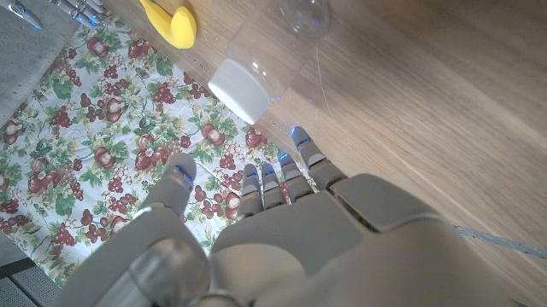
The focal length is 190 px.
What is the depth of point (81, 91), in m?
0.761
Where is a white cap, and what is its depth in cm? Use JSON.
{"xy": [236, 86], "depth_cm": 10.7}
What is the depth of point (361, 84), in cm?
15.2
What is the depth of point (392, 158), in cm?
21.3
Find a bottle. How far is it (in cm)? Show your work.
Position in the image: (284, 29)
Edge pixels: (240, 29), (299, 70)
Size in the image = √((299 − 240)² + (70 − 29)²) = 72 px
True size ≈ 4.3 cm
Depth = focal length × true size ÷ size in the image = 190 × 4.3 ÷ 72 = 11.3 cm
